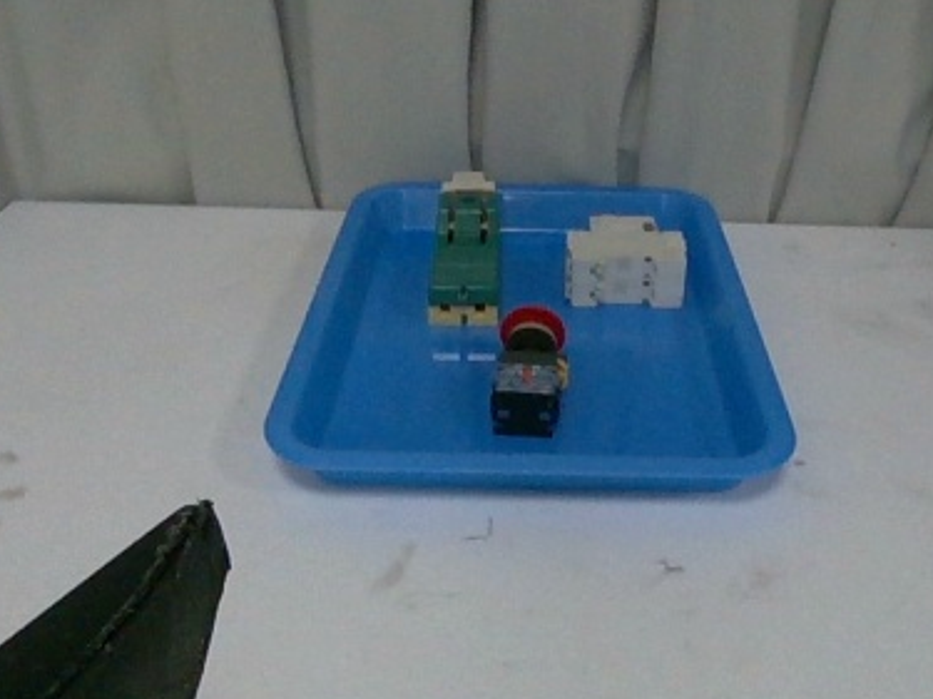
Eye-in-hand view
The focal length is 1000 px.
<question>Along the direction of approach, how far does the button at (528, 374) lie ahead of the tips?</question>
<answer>0.357 m</answer>
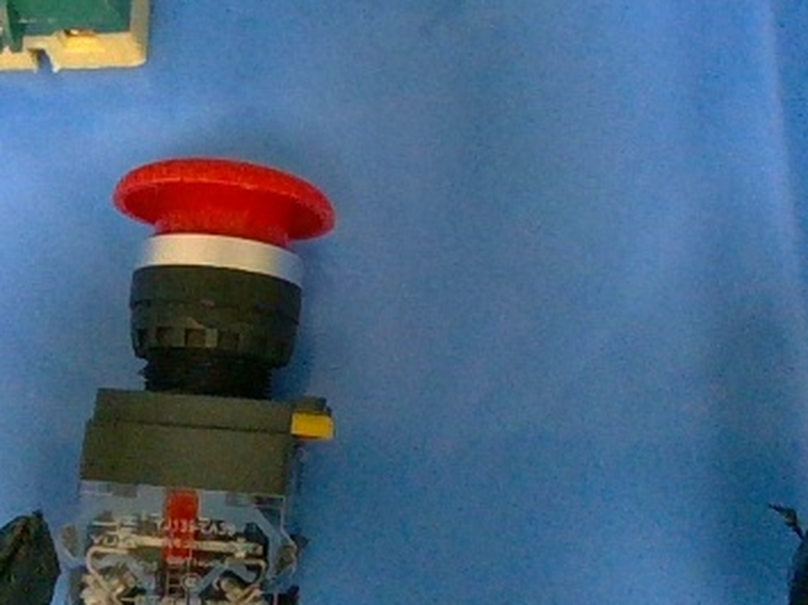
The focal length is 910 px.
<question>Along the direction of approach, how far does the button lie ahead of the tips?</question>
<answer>0.038 m</answer>
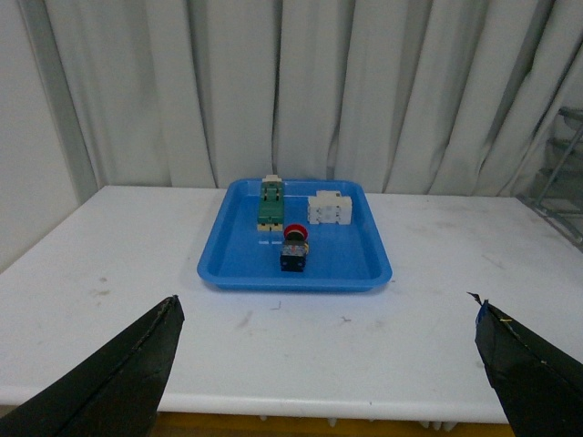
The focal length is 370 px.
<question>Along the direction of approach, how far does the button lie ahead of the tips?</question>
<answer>0.359 m</answer>
